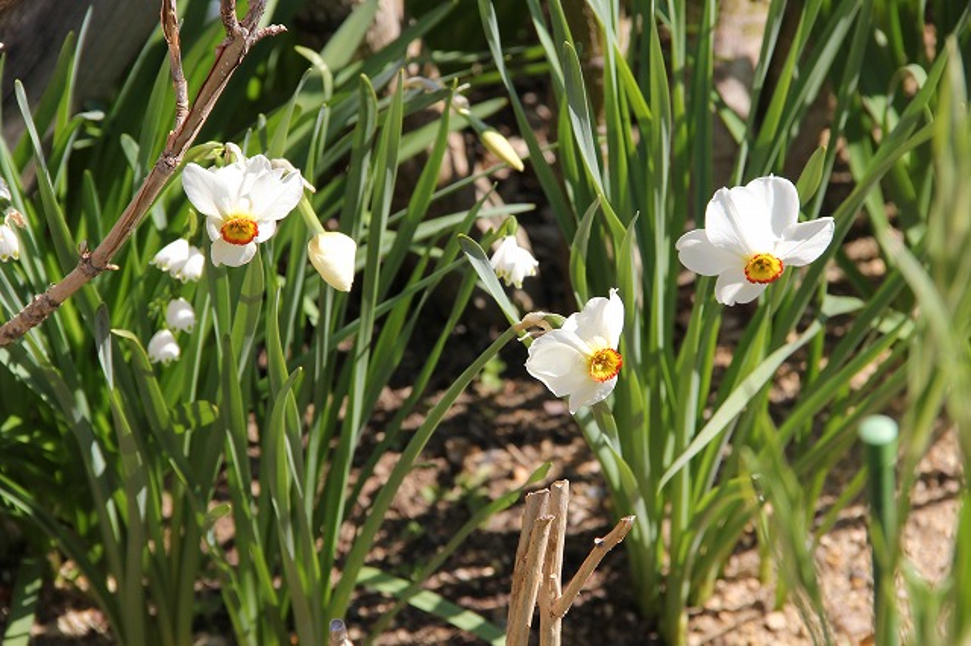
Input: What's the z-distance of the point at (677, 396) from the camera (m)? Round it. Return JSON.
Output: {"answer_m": 0.83}
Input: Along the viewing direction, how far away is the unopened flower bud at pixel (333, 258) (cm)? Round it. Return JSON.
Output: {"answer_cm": 67}
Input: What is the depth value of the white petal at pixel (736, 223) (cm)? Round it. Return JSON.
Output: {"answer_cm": 68}
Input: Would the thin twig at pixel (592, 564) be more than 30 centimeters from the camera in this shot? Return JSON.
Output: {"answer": true}
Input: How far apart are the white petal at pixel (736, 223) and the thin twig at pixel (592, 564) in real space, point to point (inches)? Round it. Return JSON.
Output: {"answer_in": 6}
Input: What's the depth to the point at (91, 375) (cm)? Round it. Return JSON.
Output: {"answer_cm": 84}
